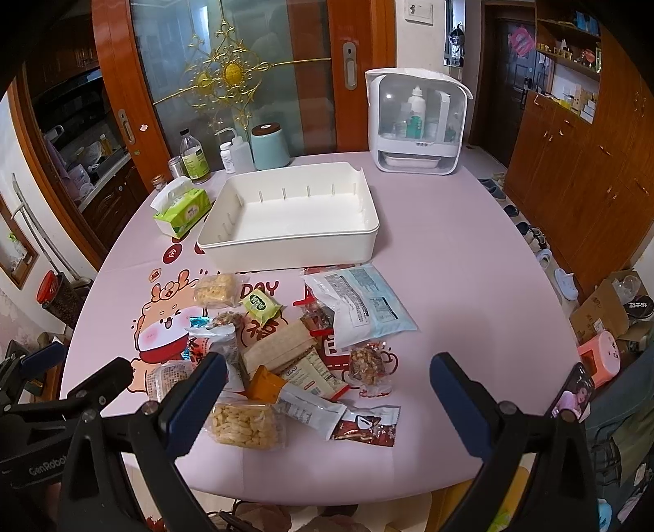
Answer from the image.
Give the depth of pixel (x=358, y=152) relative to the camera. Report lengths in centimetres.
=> Looks like 77.3 cm.
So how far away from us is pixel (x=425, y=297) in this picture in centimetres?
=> Roughly 39.8 cm from the viewpoint.
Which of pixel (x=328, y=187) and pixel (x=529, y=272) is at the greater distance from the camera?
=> That's pixel (x=328, y=187).
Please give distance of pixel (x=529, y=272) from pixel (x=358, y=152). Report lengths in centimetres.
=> About 62.5 cm.
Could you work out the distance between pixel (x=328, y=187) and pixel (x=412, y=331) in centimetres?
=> Approximately 38.9 cm.
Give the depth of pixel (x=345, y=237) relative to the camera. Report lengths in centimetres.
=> 39.4 cm, roughly.
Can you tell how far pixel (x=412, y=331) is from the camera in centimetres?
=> That's 36.0 cm.
